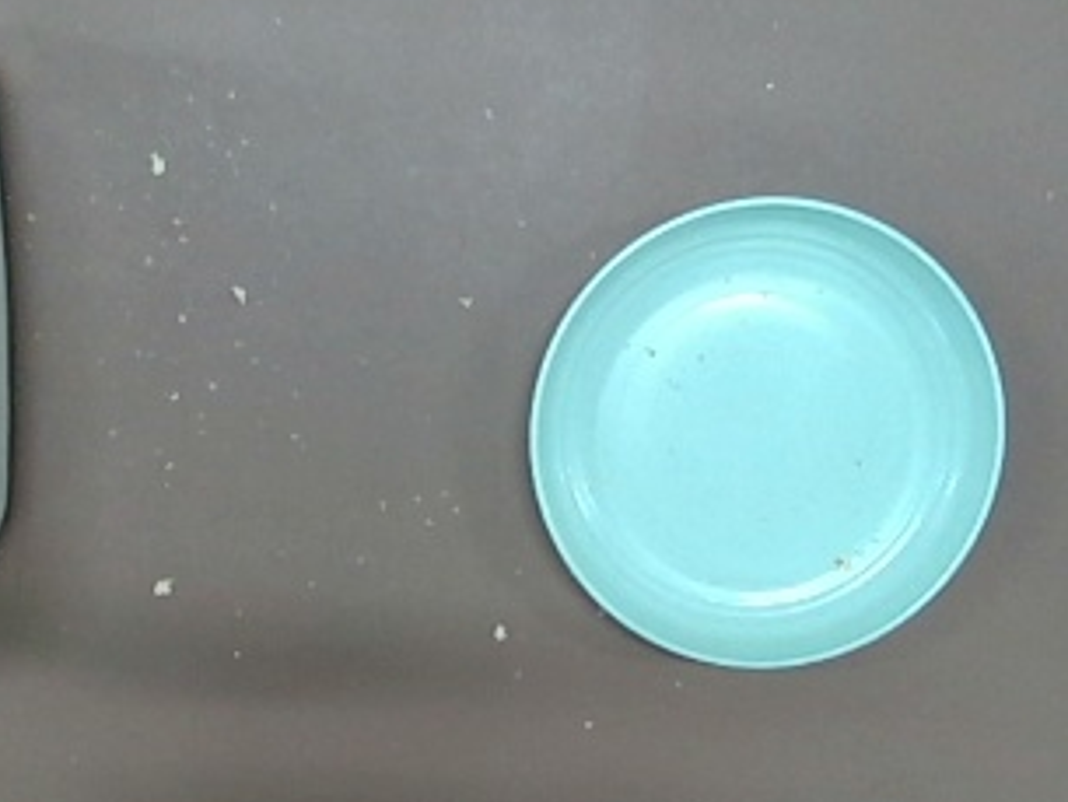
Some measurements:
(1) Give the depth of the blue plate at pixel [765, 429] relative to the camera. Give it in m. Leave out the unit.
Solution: 0.580
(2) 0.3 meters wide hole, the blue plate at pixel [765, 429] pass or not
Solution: Yes
